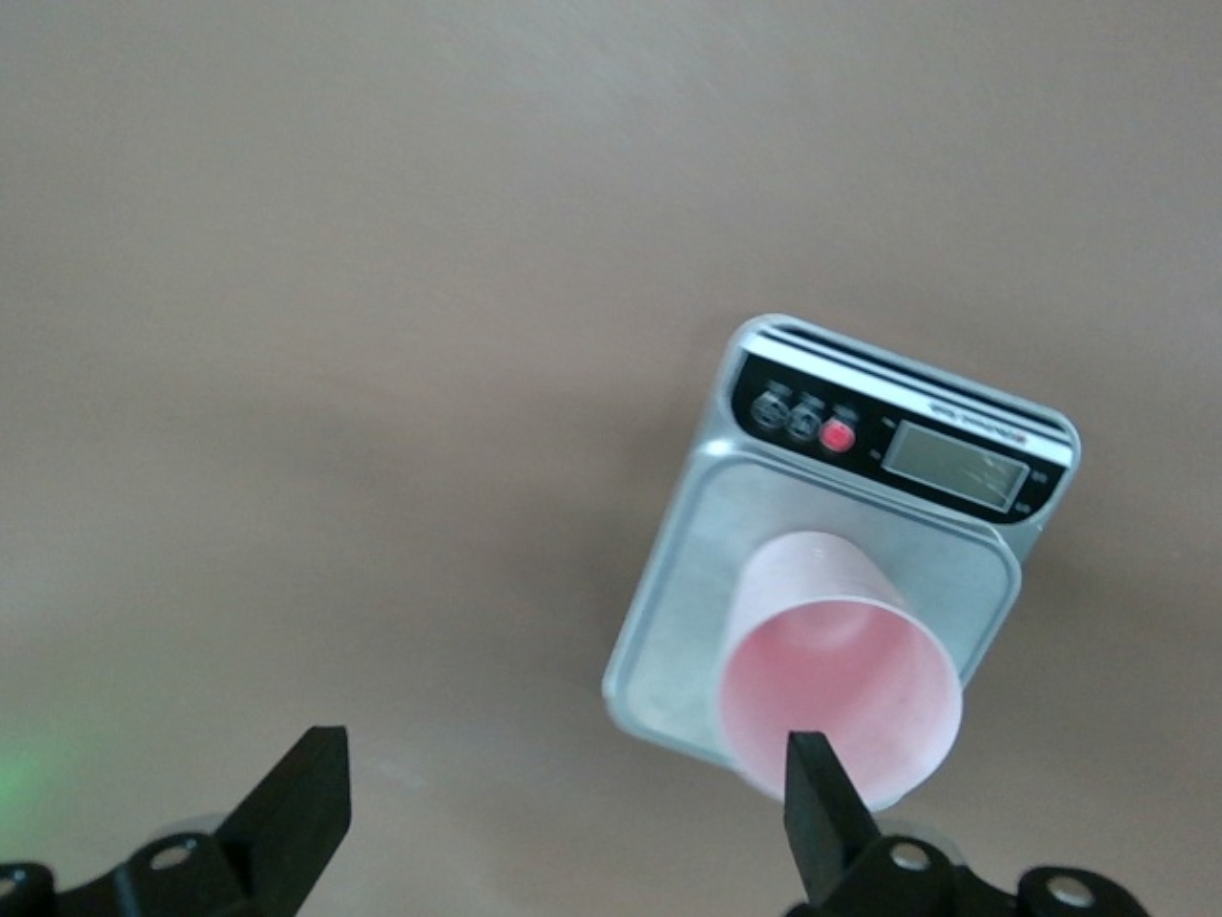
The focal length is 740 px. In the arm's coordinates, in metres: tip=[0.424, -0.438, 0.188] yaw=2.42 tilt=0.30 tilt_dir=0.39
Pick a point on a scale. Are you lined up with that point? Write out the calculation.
Scale: pixel (833, 434)
Spot straight below the gripper: (648, 463)
Offset right in the picture ≈ 0.078 m
Offset up in the picture ≈ 0.022 m
Picture right, in the arm's axes = (cos(yaw), sin(yaw)) = (cos(2.42), sin(2.42)) = (-0.751, 0.661)
Picture up, in the arm's axes = (-sin(yaw), cos(yaw)) = (-0.661, -0.751)
Move = offset right × picture right + offset up × picture up = 0.078 × (-0.751, 0.661) + 0.022 × (-0.661, -0.751) = (-0.073, 0.035) m
Target = tip + move = (0.424, -0.438) + (-0.073, 0.035) = (0.351, -0.403) m
Length of the move = √((-0.073)² + 0.035²) = 0.081 m
Lined up (within 0.02 m)? 0.081 ≥ 0.02, so no
